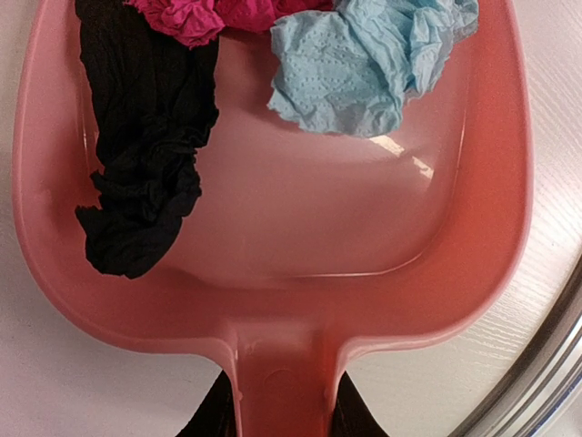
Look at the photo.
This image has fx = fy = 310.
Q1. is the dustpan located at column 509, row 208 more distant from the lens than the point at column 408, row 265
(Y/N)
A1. N

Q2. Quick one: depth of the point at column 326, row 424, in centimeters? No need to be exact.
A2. 6cm

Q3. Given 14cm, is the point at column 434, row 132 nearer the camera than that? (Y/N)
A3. Y

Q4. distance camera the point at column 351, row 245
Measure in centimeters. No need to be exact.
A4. 10cm

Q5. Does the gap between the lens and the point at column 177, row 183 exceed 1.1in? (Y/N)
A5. Y

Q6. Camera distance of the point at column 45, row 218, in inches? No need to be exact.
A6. 3in

